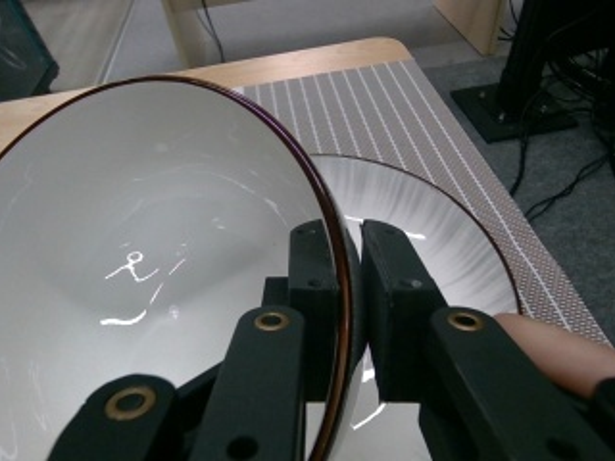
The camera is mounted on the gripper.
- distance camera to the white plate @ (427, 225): 21.6 centimeters
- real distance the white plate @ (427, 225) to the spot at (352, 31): 196.7 centimeters
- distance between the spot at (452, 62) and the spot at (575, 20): 54.5 centimeters
